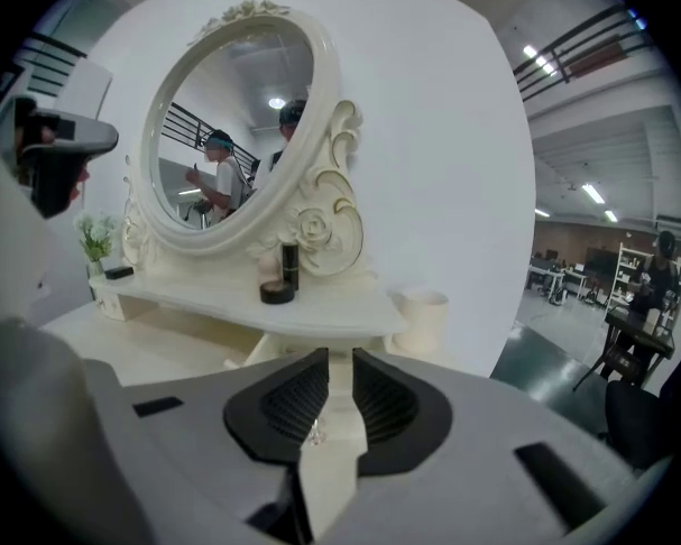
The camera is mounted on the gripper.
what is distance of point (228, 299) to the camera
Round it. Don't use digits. Twenty-two centimetres
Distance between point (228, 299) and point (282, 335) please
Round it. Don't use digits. Ten centimetres
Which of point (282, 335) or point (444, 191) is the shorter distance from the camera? Point (282, 335)
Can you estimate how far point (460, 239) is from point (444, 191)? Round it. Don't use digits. Eleven centimetres
